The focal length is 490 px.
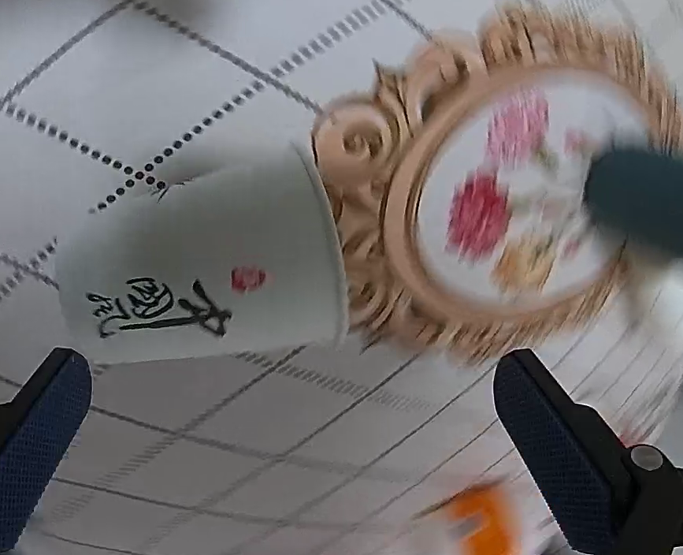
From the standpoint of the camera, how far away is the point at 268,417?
0.289 m

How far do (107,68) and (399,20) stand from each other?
12.9 cm

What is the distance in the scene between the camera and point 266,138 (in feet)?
0.652

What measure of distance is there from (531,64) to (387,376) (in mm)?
201

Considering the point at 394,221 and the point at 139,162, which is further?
the point at 394,221

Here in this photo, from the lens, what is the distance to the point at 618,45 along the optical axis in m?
0.241

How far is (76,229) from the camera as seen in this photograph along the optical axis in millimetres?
186

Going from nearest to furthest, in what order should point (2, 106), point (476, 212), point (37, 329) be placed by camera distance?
point (2, 106), point (37, 329), point (476, 212)

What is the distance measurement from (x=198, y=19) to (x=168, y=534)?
34.6 centimetres

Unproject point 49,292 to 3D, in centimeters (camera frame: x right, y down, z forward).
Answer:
(-13.3, 1.0, 19.4)

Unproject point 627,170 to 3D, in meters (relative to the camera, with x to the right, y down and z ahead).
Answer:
(0.169, -0.056, 0.243)

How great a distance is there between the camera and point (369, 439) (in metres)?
0.325

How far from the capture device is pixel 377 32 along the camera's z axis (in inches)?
7.63

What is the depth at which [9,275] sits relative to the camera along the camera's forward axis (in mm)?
183

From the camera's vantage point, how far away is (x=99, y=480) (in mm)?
273

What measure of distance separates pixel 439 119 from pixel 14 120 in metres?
0.193

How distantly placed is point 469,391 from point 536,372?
0.252m

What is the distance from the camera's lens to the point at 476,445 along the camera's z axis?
0.377m

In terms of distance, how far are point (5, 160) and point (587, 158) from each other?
1.020 feet

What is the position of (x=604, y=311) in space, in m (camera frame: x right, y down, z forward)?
(0.205, 0.032, 0.339)

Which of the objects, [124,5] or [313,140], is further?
[313,140]

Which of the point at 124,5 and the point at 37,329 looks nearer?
the point at 124,5

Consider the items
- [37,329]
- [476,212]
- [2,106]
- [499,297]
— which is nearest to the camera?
[2,106]
